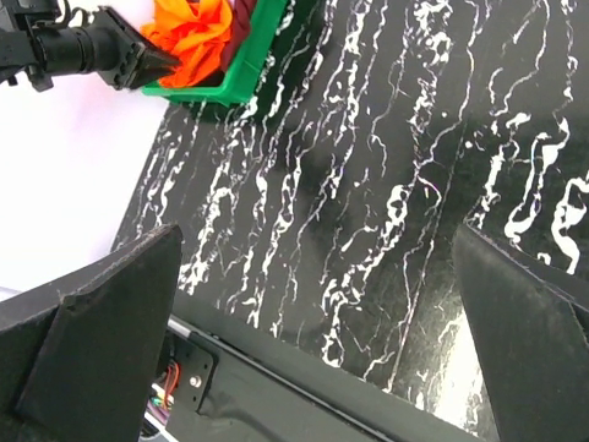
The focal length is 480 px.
Measure the gap from the fingertips to the black rail located at (293,391).
(A) 209 mm
(B) 427 mm
(B)
